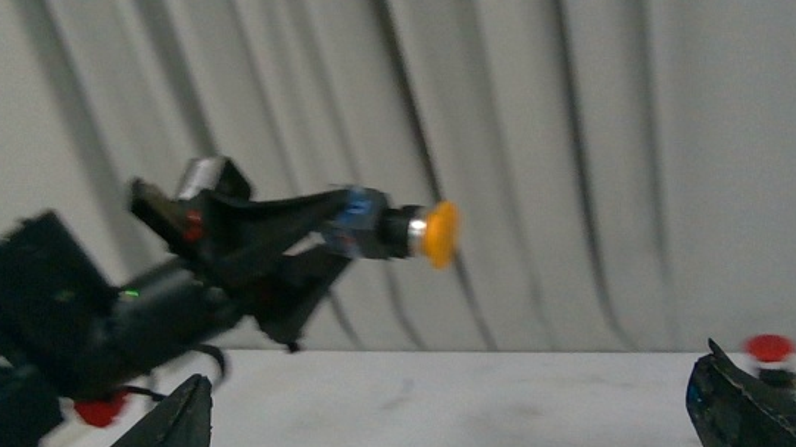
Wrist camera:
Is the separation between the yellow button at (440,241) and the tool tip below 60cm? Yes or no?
yes
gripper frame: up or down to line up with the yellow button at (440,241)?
down
